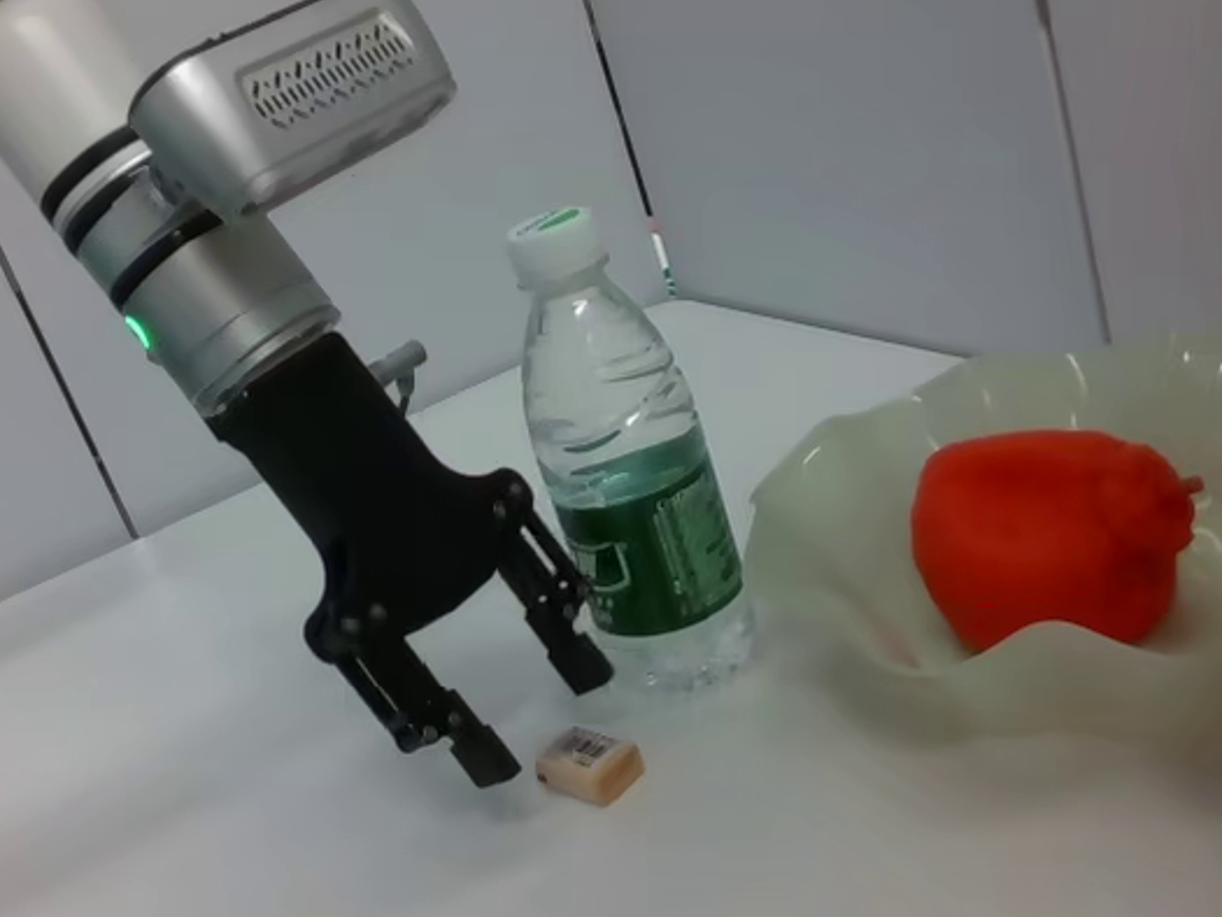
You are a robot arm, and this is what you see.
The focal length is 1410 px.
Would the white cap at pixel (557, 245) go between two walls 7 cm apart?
yes

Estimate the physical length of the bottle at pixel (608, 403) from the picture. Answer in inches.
about 7.0 in

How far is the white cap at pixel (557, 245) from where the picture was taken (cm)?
about 46.2 cm

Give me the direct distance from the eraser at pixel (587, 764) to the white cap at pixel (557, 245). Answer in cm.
about 17.3 cm

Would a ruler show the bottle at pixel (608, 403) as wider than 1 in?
yes

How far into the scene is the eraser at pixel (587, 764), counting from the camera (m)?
about 0.472 m

